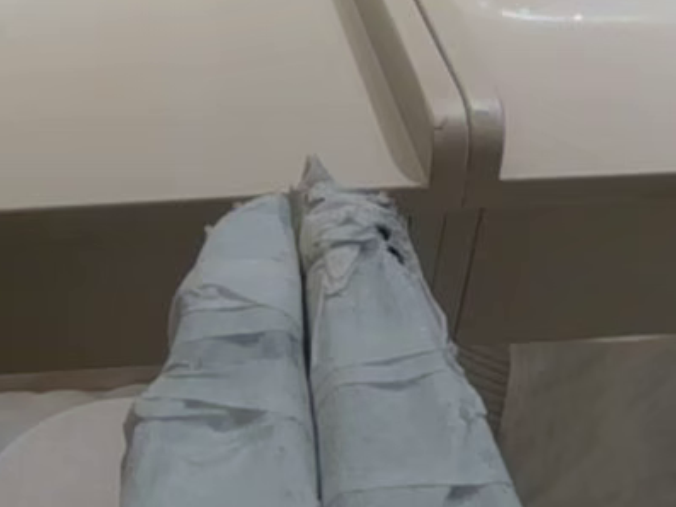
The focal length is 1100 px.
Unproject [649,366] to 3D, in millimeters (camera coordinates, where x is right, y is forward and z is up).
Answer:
(195, 722, -73)

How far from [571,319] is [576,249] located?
46mm

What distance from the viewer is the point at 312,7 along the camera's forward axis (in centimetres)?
56.2

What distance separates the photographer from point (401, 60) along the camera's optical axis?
0.493m

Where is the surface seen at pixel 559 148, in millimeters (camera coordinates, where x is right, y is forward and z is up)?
(92, 481, 44)

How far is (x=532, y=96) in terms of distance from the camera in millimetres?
511

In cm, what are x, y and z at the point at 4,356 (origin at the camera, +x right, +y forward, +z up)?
(-15.0, 47.2, -4.6)

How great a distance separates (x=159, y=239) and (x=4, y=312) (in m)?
0.077

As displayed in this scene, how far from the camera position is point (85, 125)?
0.465m

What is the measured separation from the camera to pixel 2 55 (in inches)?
19.87

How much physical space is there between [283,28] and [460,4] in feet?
0.320

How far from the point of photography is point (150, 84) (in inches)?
19.49

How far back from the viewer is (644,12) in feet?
1.913

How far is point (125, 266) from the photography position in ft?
1.464

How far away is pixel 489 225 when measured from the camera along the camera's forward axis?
1.547 ft
